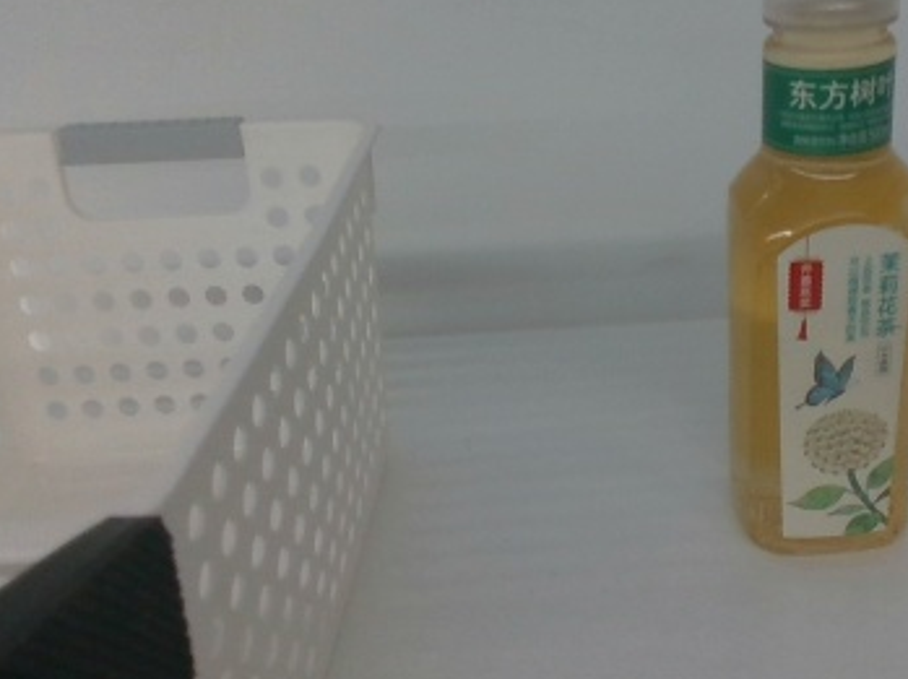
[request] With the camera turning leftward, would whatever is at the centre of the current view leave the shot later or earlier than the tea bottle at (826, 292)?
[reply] Later
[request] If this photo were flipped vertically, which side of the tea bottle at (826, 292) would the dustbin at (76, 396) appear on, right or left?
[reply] Left
